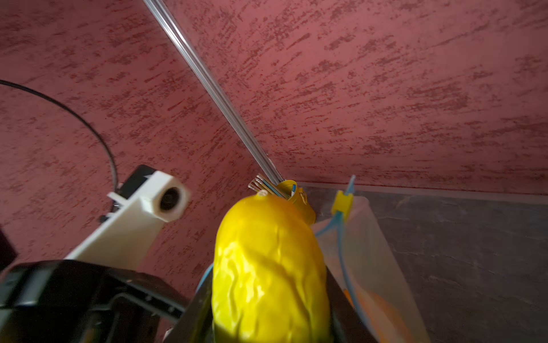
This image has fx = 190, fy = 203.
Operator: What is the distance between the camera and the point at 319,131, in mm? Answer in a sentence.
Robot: In this image, the depth of the point at 319,131 is roughly 516 millimetres.
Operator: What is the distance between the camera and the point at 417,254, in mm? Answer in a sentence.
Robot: In this image, the depth of the point at 417,254 is roughly 347 millimetres.
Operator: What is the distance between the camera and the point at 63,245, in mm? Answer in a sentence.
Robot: In this image, the depth of the point at 63,245 is roughly 435 millimetres.
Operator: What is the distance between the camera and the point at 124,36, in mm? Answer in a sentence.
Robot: In this image, the depth of the point at 124,36 is roughly 509 millimetres.
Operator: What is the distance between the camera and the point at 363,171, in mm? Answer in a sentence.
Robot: In this image, the depth of the point at 363,171 is roughly 523 millimetres.
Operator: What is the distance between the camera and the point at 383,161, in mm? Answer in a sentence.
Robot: In this image, the depth of the point at 383,161 is roughly 461 millimetres.
